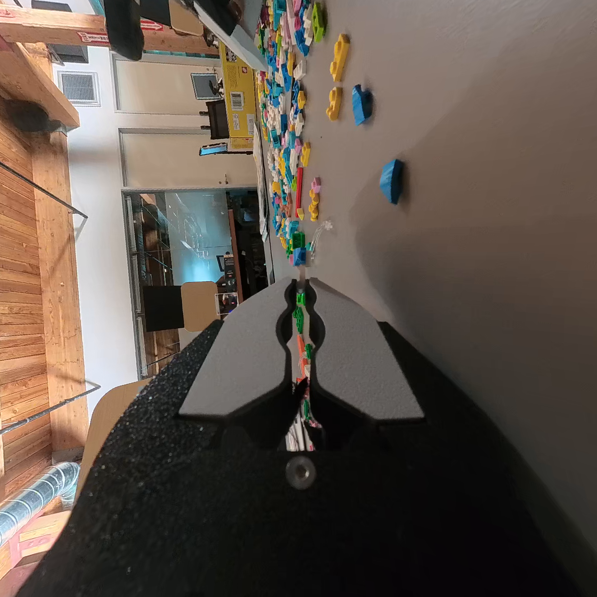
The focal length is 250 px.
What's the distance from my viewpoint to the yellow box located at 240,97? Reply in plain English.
The yellow box located at 240,97 sits about 52.2 centimetres away.

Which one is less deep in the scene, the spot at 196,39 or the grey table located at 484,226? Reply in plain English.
Going with the grey table located at 484,226.

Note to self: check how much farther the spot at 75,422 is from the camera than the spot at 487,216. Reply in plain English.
Just about 322.8 centimetres.

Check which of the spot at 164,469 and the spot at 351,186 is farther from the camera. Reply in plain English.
The spot at 351,186 is more distant.

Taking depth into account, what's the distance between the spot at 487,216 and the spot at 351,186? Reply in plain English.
My estimate is 8.4 centimetres.

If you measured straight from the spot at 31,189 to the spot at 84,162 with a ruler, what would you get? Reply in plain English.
About 75.0 centimetres, straight-line.

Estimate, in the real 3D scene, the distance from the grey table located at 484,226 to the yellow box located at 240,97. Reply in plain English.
The distance is about 63.2 centimetres.

